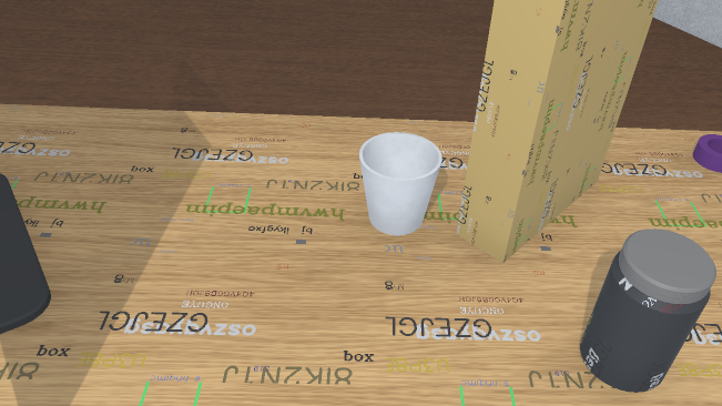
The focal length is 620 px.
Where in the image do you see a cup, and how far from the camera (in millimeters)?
(394, 195), 550 millimeters

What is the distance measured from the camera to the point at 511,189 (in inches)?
20.25

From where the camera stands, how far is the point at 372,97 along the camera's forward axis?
2440mm

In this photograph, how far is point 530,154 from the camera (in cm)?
48.8

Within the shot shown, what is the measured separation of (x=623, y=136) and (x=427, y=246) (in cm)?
32.2

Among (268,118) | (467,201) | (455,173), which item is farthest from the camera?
(268,118)

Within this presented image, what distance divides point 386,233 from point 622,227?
0.782ft

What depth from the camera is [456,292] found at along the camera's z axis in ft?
1.76

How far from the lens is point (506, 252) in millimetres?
556

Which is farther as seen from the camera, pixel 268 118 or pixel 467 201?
pixel 268 118

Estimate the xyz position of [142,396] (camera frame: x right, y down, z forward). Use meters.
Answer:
(-0.157, 0.140, 0.455)

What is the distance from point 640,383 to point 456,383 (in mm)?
136

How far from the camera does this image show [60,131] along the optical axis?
0.71 m

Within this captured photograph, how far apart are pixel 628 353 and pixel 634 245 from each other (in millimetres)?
79

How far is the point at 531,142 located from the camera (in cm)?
47.8

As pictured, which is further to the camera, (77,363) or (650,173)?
(650,173)

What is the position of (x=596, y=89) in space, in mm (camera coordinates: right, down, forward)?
(204, -99, 525)

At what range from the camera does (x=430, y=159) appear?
582mm

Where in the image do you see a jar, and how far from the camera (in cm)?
[647,308], 40.0 cm
